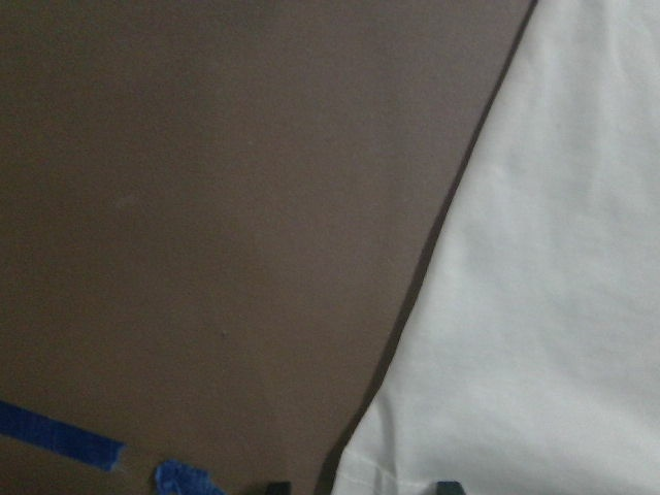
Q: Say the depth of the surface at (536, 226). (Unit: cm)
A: 15.6
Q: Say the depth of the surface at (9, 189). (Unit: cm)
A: 15.0
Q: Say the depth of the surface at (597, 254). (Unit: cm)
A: 15.6
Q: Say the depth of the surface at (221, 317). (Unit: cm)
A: 15.3
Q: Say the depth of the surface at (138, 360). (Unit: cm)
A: 15.2
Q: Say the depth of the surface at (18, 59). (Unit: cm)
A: 15.0
